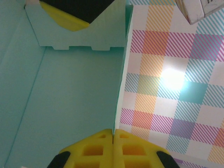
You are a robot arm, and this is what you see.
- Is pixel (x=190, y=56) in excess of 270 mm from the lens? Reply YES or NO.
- YES
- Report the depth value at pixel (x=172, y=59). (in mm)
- Approx. 532 mm
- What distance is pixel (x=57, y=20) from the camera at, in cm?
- Approx. 10.5 cm
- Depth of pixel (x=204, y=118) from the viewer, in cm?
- Approx. 56.3 cm
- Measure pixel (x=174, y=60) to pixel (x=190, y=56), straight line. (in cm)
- Approx. 5.5 cm
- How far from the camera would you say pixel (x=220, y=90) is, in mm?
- Approx. 515 mm
